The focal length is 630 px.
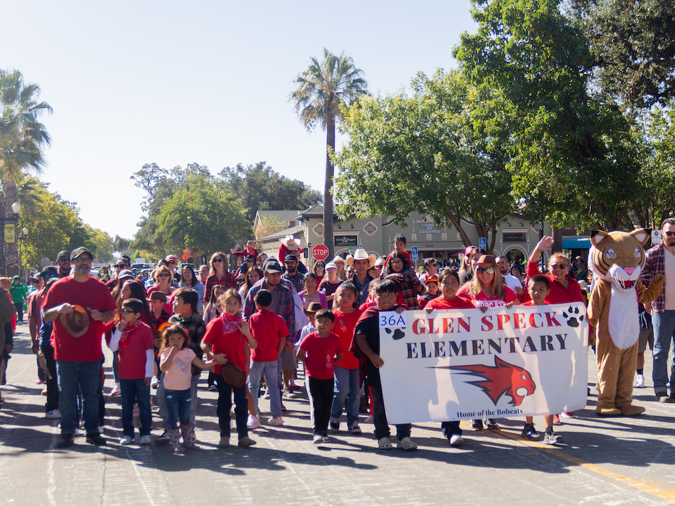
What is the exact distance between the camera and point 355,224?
1895 inches

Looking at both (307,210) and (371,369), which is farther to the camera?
(307,210)

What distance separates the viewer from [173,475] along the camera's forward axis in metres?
5.15

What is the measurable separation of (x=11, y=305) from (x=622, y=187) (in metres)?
16.8

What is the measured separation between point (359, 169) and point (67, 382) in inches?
1019

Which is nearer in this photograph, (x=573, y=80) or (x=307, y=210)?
(x=573, y=80)

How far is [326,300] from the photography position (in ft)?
29.5

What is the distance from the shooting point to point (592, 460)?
5.20 meters

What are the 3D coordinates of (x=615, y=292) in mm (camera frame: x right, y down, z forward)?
(3070, 437, 6854)

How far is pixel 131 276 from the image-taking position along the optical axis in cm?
899

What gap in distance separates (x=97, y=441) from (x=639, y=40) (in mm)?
19308

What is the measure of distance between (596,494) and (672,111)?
96.5ft

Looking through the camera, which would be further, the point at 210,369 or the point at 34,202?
the point at 34,202

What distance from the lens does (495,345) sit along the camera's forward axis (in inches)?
240

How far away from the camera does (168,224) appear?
192 feet

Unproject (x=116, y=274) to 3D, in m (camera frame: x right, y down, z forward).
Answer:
(-3.60, 0.36, 10.28)

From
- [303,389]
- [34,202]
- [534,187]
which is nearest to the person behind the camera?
[303,389]

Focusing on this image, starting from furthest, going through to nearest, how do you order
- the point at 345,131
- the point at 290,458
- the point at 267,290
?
the point at 345,131 > the point at 267,290 > the point at 290,458

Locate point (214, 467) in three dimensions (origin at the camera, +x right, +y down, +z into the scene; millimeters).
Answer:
(-1054, 1831, 5370)

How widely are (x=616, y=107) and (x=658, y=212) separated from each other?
14.4 meters

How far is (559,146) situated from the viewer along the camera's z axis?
1842cm

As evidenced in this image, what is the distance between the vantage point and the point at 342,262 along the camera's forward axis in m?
11.0

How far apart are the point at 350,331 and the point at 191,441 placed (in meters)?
1.93
